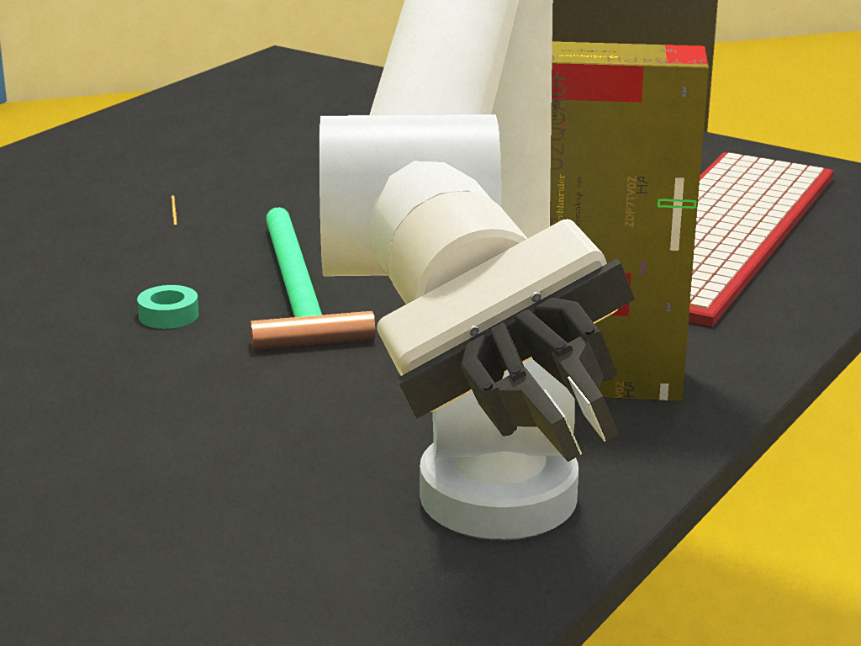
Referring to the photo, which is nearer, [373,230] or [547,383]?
[373,230]

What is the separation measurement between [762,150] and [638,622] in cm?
79.1

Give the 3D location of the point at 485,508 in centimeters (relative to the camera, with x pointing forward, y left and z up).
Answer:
(118.1, -4.0, -13.3)

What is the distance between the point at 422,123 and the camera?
0.906 metres

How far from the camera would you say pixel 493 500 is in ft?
3.874

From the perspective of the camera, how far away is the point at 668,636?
237.7 centimetres

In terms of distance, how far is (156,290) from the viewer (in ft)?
5.064

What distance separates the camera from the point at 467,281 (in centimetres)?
80.8

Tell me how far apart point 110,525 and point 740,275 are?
686 millimetres

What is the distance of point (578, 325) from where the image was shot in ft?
2.489

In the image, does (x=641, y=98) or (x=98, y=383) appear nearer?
(x=641, y=98)

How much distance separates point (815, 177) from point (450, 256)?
1.107 meters

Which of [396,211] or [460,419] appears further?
[460,419]

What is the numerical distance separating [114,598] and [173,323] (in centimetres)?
42.7

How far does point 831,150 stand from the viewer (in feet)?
13.979

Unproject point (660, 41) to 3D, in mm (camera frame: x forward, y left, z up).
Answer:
(2887, -405, 495)

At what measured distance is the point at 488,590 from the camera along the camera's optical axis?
1.140 metres
